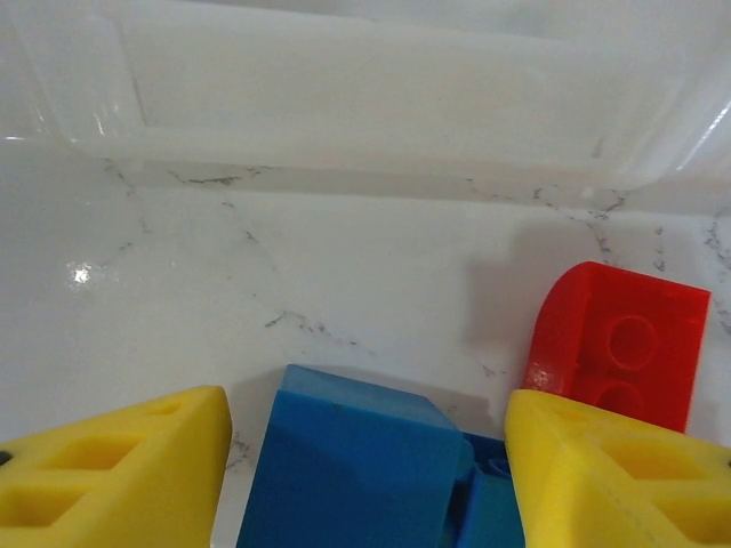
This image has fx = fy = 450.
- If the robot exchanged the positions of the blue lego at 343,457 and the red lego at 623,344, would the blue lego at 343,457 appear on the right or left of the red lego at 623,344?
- right
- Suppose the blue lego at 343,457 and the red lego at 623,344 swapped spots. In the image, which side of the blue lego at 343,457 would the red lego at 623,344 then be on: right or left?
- left
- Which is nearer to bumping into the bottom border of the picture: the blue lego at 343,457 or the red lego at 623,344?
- the blue lego
